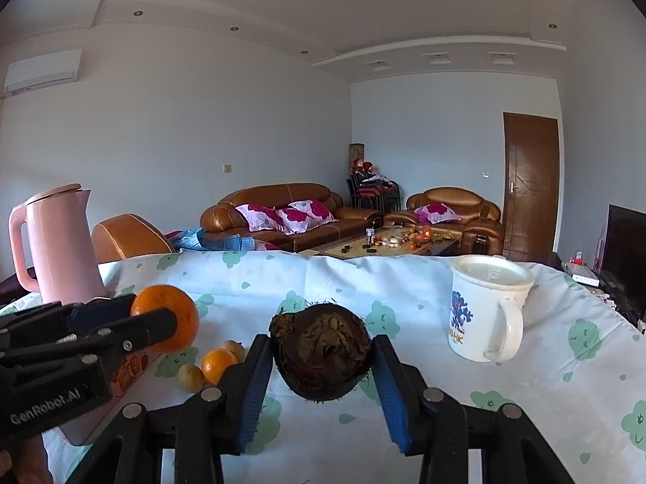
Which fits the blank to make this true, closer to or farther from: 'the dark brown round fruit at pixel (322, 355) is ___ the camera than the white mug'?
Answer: closer to
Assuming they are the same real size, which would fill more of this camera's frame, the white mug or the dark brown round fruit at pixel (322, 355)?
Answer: the dark brown round fruit
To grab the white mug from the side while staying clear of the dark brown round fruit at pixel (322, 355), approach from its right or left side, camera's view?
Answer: right
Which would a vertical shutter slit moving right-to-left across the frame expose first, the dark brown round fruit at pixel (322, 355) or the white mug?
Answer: the white mug
